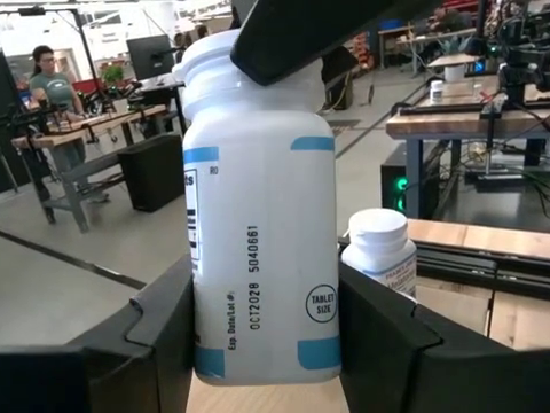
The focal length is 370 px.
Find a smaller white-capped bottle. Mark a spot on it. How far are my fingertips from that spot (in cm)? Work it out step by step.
Where the fingertips would meet: pixel (267, 274), depth ≈ 11.0 cm
Smaller white-capped bottle: pixel (382, 251), depth ≈ 26.0 cm
Forward = object depth - fingertip depth = 26.0 - 11.0 = 15.0 cm
Right of the fingertips ≈ 9.5 cm
Down from the fingertips ≈ 1.1 cm
Total distance = √(forward² + right² + down²) = √(15.0² + 9.5² + 1.1²) = 17.8 cm
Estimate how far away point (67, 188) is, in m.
3.387
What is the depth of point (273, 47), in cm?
8.2
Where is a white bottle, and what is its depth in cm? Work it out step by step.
Pixel: (259, 218)
Opposite edges: (253, 83), (273, 385)
Apparent size = √((273 - 253)² + (385 - 83)²) = 303 px
True size ≈ 6.8 cm
Depth = focal length · true size / apparent size = 370 · 6.8 / 303 = 8.3 cm
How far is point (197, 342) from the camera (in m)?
0.086
